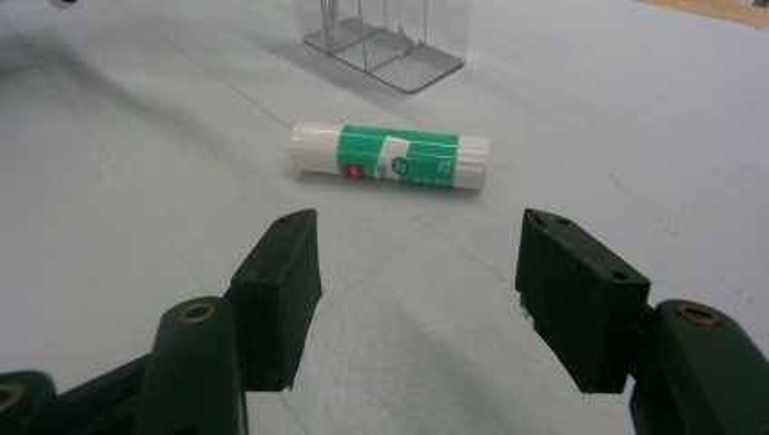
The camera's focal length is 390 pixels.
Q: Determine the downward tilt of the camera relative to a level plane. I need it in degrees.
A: 49
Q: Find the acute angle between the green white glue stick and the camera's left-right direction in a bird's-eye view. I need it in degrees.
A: 12
